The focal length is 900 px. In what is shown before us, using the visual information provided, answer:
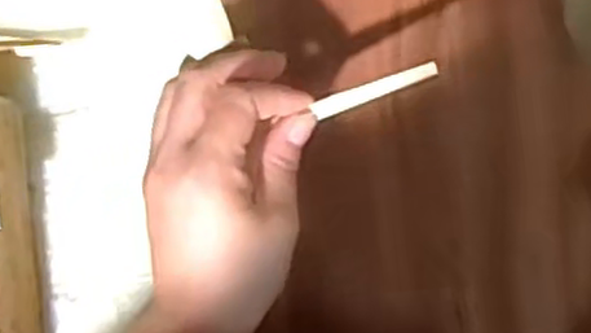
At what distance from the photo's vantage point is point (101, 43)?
582mm

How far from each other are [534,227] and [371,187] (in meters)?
0.089

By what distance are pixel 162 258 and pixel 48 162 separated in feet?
0.635

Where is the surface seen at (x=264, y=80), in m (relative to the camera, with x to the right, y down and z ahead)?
(-0.015, -0.041, 0.432)

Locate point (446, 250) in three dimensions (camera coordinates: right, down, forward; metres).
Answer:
(0.081, 0.045, 0.474)

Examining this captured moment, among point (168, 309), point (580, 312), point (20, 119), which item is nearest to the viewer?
point (168, 309)

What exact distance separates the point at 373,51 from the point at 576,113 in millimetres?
114

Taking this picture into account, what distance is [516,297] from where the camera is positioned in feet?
1.517

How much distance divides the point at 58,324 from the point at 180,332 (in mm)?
198

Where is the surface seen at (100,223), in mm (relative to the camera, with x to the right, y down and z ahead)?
(-122, 35, 579)

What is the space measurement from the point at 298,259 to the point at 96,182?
16.2 centimetres

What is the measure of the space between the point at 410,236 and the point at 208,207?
131 mm

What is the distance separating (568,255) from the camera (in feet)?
1.503

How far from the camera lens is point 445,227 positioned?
474 millimetres

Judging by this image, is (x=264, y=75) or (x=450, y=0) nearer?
(x=264, y=75)

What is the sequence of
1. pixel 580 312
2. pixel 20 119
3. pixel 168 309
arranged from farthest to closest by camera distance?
pixel 20 119 > pixel 580 312 > pixel 168 309

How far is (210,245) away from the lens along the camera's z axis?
39.7 centimetres

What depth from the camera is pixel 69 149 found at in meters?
0.582

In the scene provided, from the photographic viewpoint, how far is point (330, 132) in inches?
19.21

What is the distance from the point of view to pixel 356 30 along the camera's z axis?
0.492m

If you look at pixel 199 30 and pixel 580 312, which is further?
pixel 199 30

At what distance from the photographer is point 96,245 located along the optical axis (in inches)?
22.78

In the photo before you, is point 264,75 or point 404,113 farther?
point 404,113
